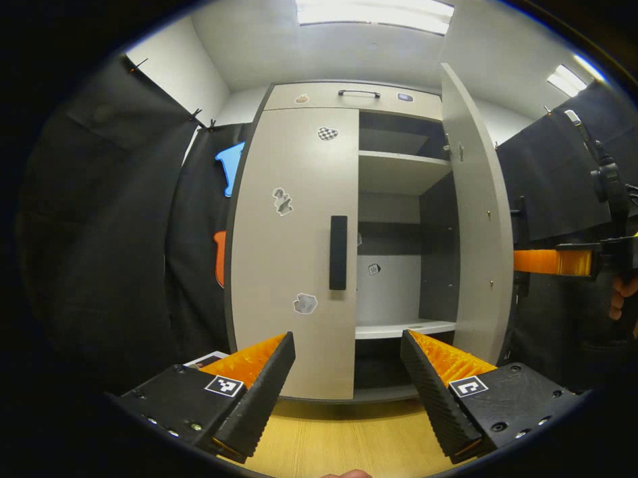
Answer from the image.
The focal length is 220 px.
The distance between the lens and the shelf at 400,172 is 493mm.
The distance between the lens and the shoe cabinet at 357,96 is 435mm.
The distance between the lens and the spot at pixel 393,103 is 426mm.
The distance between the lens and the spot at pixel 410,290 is 652mm.
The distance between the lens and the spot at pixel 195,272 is 809mm.
